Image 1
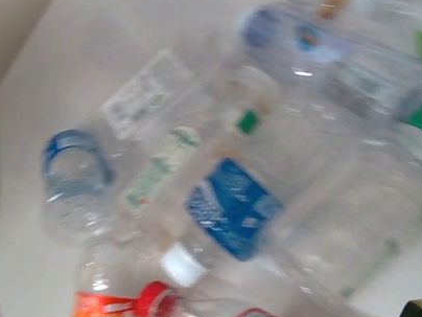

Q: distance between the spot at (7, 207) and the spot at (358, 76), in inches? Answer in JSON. {"value_in": 16.7}
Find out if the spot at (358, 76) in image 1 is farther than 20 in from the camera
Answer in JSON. {"value": false}
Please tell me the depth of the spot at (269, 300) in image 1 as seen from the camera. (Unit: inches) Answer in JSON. {"value_in": 11.3}
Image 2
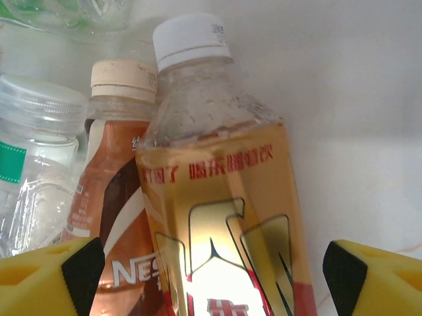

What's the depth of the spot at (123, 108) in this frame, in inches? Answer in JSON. {"value_in": 4.8}
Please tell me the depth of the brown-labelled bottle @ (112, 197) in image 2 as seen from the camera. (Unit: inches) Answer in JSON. {"value_in": 4.6}
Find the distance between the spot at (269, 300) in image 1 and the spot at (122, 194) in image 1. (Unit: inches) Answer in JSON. {"value_in": 5.4}
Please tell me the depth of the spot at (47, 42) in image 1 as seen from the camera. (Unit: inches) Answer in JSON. {"value_in": 25.4}
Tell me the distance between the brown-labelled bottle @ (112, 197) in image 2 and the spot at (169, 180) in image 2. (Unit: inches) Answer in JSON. {"value_in": 1.7}
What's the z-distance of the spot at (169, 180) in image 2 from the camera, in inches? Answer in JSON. {"value_in": 3.5}
